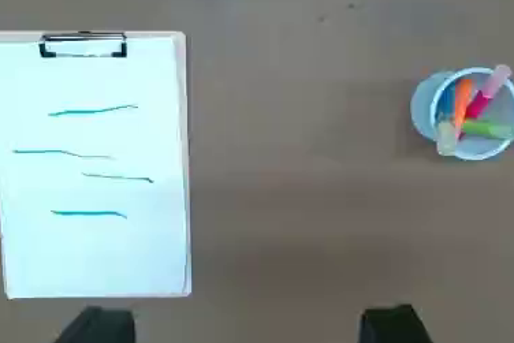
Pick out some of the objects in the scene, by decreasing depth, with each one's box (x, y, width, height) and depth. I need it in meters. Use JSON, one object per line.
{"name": "orange marker", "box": [454, 78, 20, 59], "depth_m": 0.514}
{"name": "pink marker", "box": [465, 64, 46, 56], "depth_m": 0.506}

